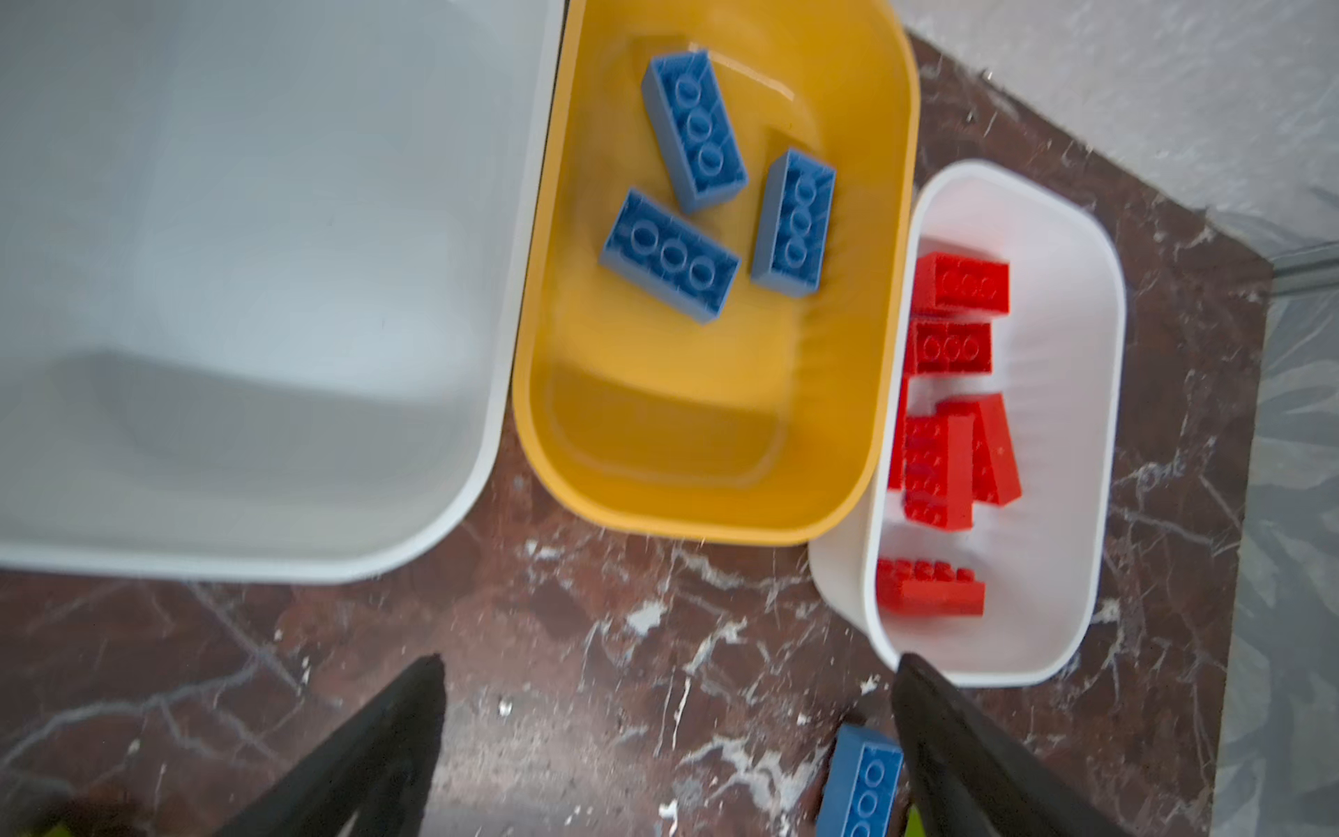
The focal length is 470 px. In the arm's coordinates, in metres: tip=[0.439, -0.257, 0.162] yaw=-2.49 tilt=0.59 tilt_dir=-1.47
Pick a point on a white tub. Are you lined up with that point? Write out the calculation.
White tub: at (272, 167)
Spot straight below the gripper: (563, 535)
Gap right in the image ~ -0.120 m
Gap up in the image ~ 0.152 m
Image right, in the arm's axes = (cos(yaw), sin(yaw)) = (cos(-2.49), sin(-2.49)) = (-0.795, -0.606)
Image up, in the arm's axes = (-sin(yaw), cos(yaw)) = (0.606, -0.795)
Move = gap right * image right + gap up * image up = -0.120 * (-0.795, -0.606) + 0.152 * (0.606, -0.795) = (0.188, -0.048) m
New position = tip + move = (0.439, -0.257) + (0.188, -0.048) = (0.627, -0.305) m
Distance to move = sqrt(0.188**2 + (-0.048)**2) = 0.194 m
Lined up (within 0.02 m)? 0.194 >= 0.02, so no
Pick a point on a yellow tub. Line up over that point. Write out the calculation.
Yellow tub: at (694, 431)
Spot straight below the gripper: (563, 535)
Gap right in the image ~ 0.068 m
Gap up in the image ~ 0.048 m
Image right, in the arm's axes = (cos(yaw), sin(yaw)) = (cos(-2.49), sin(-2.49)) = (-0.795, -0.606)
Image up, in the arm's axes = (-sin(yaw), cos(yaw)) = (0.606, -0.795)
Move = gap right * image right + gap up * image up = 0.068 * (-0.795, -0.606) + 0.048 * (0.606, -0.795) = (-0.025, -0.079) m
New position = tip + move = (0.439, -0.257) + (-0.025, -0.079) = (0.414, -0.336) m
Distance to move = sqrt((-0.025)**2 + (-0.079)**2) = 0.083 m
Lined up before moving (within 0.02 m)? 0.083 >= 0.02, so no
